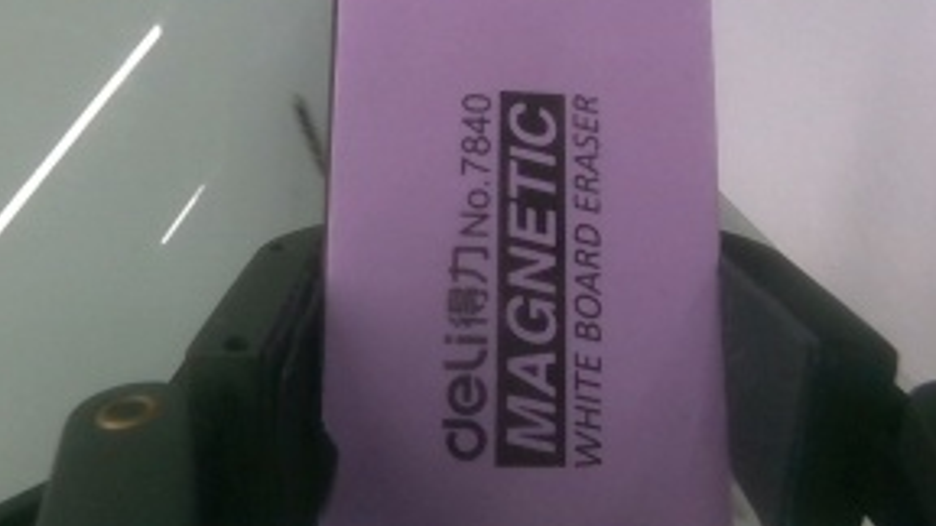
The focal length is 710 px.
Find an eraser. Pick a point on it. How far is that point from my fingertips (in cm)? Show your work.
Where the fingertips would meet: pixel (502, 284), depth: about 11.4 cm
Eraser: pixel (524, 511), depth: about 7.9 cm
Forward = object depth - fingertip depth = 7.9 - 11.4 = -3.5 cm
Right of the fingertips: about 0.0 cm
Down from the fingertips: about 2.3 cm
Distance = sqrt(forward^2 + right^2 + down^2) = sqrt((-3.5)^2 + 0.0^2 + 2.3^2) = 4.2 cm
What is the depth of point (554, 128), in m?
0.082
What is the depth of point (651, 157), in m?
0.083
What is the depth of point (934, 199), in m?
0.273
